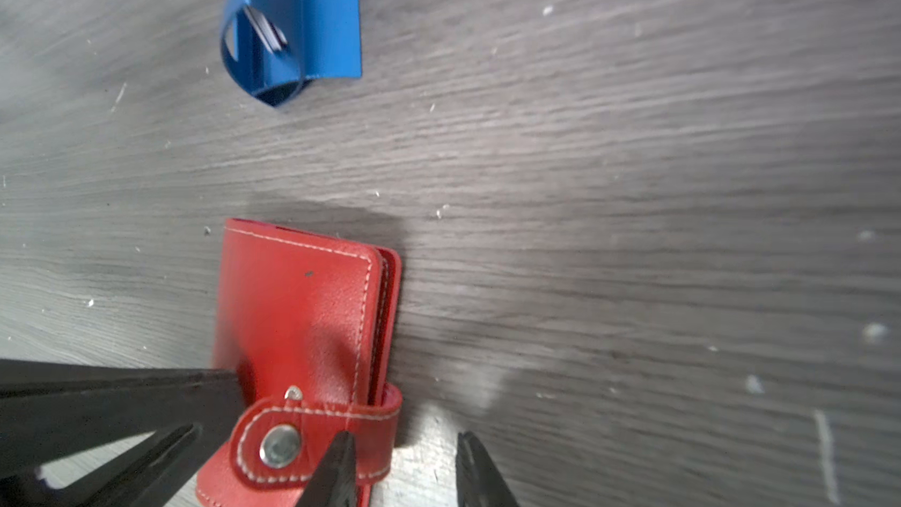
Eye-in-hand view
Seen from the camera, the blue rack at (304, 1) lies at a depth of 0.127 m.
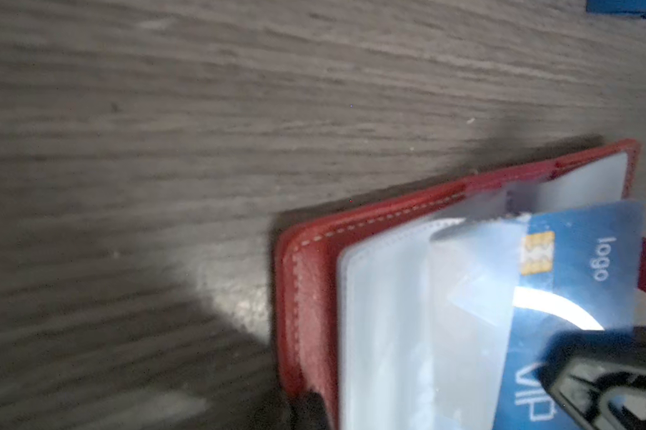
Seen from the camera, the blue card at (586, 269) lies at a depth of 0.104 m.
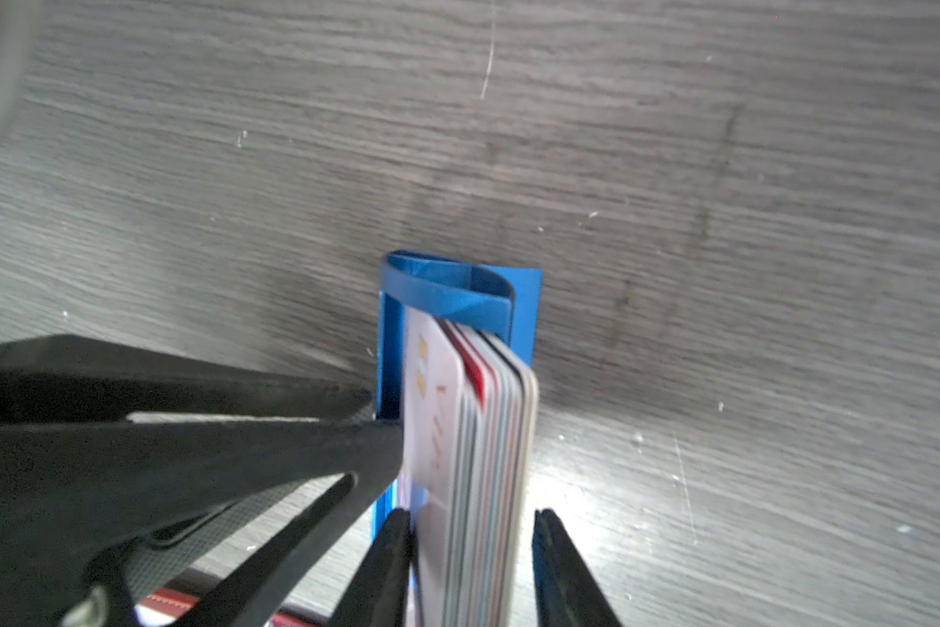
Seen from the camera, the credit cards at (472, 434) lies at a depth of 0.072 m.
